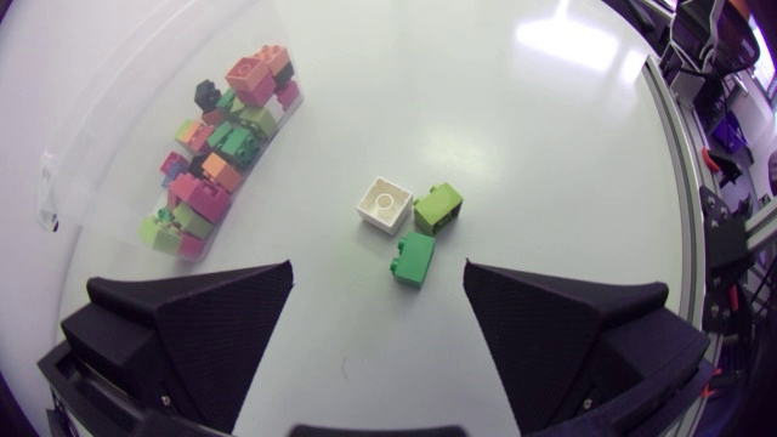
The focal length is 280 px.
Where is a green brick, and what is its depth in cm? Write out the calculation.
Pixel: (417, 244)
Edges: (404, 282), (419, 235)
Apparent size = √((419 − 404)² + (282 − 235)²) = 49 px
Actual size ≈ 3.3 cm
Depth = focal length × actual size / apparent size = 280 × 3.3 / 49 = 18.9 cm
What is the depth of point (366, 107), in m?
0.28
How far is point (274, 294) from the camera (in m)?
0.09
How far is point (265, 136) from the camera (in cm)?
27.0
